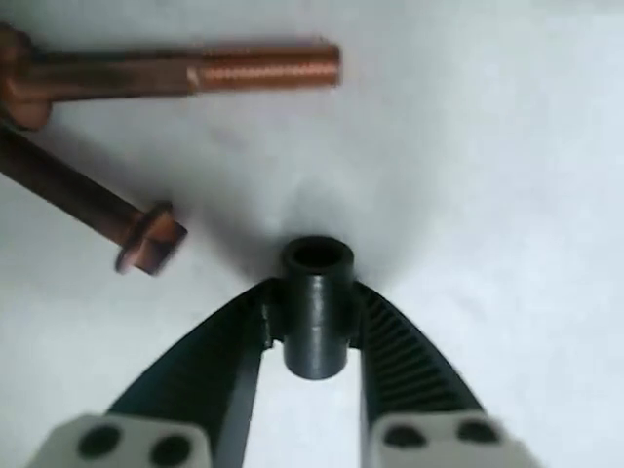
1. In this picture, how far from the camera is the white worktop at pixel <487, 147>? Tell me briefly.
Depth: 8.8 cm.
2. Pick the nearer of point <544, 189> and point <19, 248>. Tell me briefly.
The nearer one is point <544, 189>.
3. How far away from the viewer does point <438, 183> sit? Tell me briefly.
Estimated at 9.3 cm.
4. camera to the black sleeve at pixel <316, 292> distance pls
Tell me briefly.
It's about 10.3 cm away.
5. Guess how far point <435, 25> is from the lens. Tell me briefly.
Depth: 7.8 cm.
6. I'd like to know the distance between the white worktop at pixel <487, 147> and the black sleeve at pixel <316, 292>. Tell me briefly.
I'd say 4.9 cm.
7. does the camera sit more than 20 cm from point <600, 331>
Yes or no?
No.
